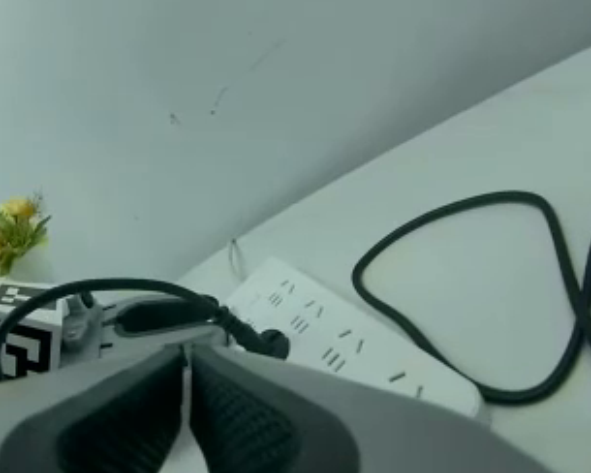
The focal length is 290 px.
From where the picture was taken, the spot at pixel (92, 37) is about thirty-two centimetres away.
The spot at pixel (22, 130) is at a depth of forty-three centimetres.
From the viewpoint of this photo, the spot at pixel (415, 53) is thirty-two centimetres away.
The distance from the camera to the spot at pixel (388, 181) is thirty-two centimetres.
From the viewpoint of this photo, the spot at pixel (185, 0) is twenty-nine centimetres away.
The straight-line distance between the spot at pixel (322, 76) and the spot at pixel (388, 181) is fifteen centimetres.
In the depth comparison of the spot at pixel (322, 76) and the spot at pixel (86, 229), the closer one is the spot at pixel (322, 76).
